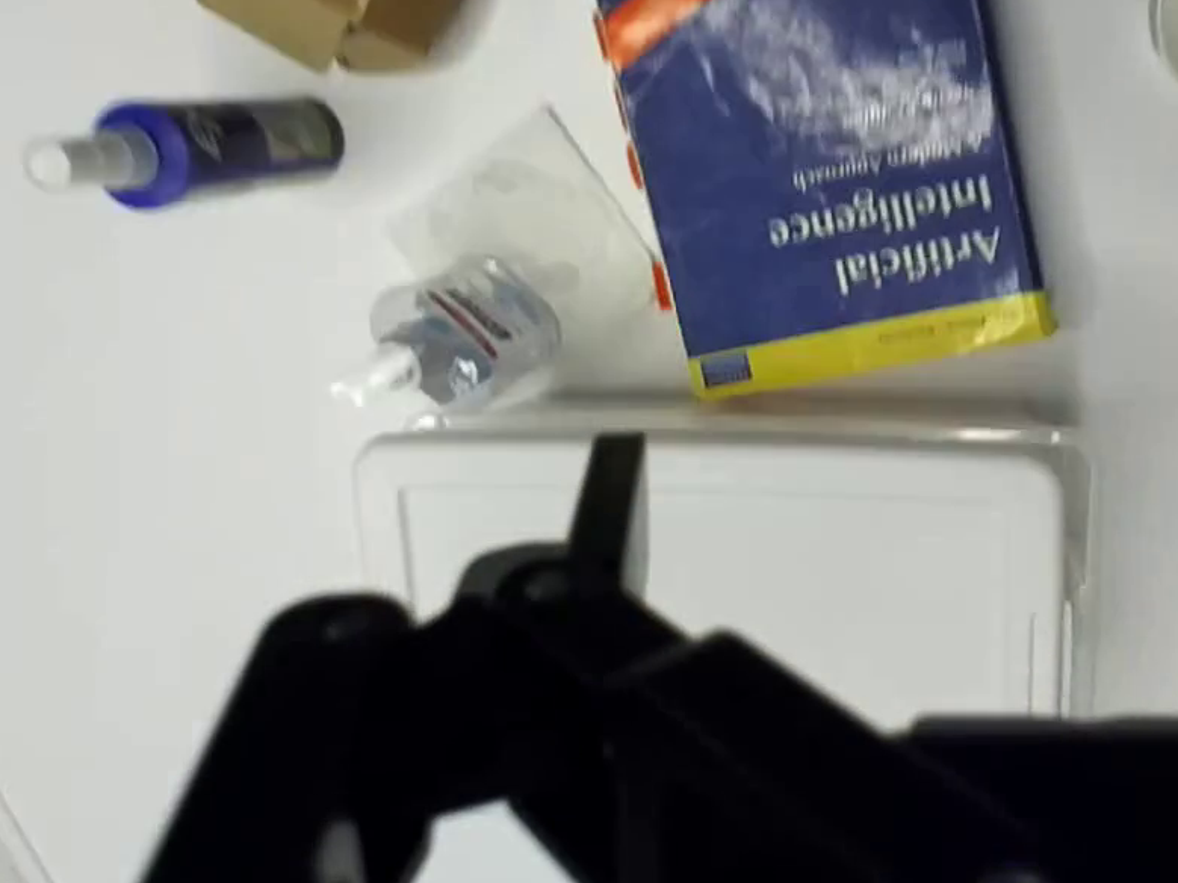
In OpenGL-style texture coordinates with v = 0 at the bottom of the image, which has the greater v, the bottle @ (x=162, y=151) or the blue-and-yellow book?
the blue-and-yellow book
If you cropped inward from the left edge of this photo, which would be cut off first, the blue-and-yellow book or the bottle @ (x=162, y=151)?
the bottle
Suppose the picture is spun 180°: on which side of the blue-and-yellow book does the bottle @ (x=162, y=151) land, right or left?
right
